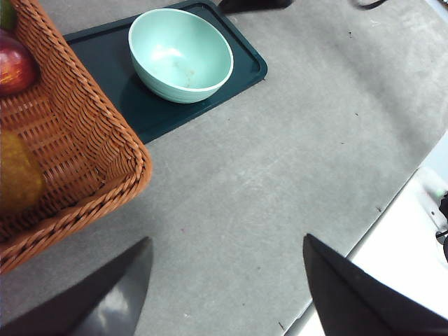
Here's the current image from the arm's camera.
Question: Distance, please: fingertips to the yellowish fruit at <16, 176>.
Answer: Approx. 21.1cm

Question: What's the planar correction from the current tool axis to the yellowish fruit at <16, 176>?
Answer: Left by 16.7cm and down by 2.2cm

